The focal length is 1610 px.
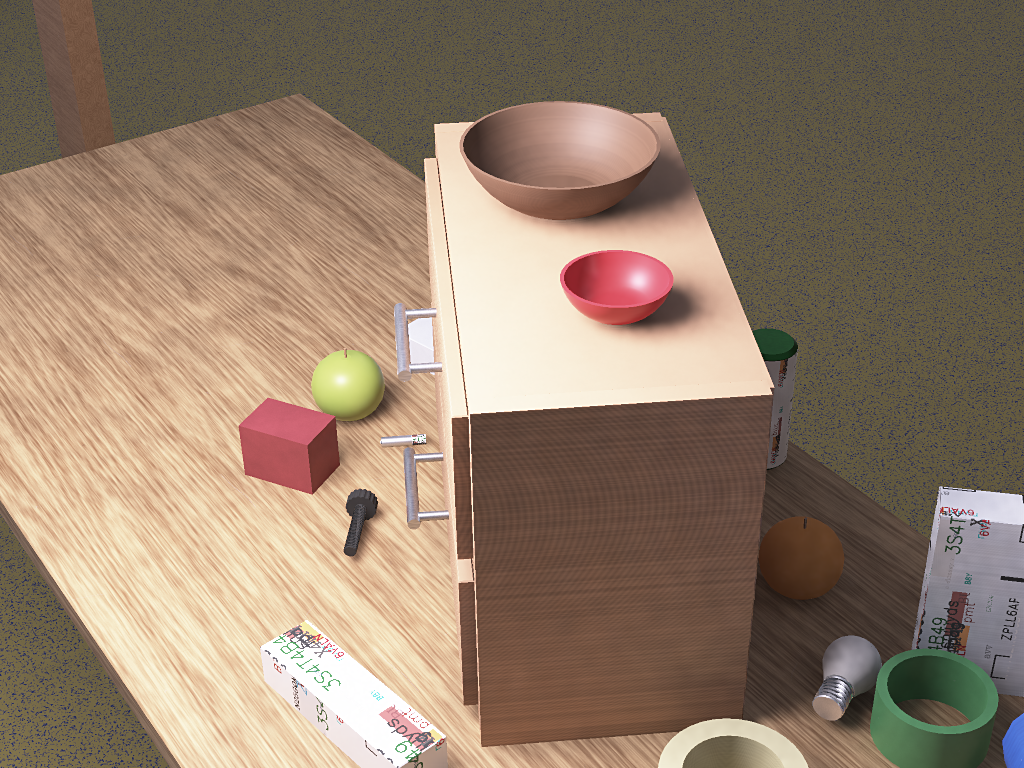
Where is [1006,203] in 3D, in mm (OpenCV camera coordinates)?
(1215, -444, 3948)

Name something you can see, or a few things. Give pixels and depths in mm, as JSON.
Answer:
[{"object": "bulb", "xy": [846, 675], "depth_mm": 1269}, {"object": "battery", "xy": [403, 440], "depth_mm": 1585}]

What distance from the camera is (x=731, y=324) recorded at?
46.08 inches

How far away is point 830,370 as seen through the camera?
3352mm

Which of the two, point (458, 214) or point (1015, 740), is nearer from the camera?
point (1015, 740)

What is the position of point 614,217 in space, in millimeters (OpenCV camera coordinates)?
(83, -135, 1308)

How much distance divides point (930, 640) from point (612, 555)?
29.9 centimetres

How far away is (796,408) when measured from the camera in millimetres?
3240

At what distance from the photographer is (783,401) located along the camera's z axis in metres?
1.505

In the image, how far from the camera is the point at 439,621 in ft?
4.531

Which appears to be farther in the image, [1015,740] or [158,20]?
[158,20]

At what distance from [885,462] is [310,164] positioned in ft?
4.772

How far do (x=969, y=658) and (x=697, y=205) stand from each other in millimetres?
426

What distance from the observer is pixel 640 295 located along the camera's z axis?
3.922ft

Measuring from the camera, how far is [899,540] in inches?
57.56

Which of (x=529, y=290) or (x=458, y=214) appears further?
(x=458, y=214)

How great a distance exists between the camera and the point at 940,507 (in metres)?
1.223

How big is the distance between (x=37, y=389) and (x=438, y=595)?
543mm
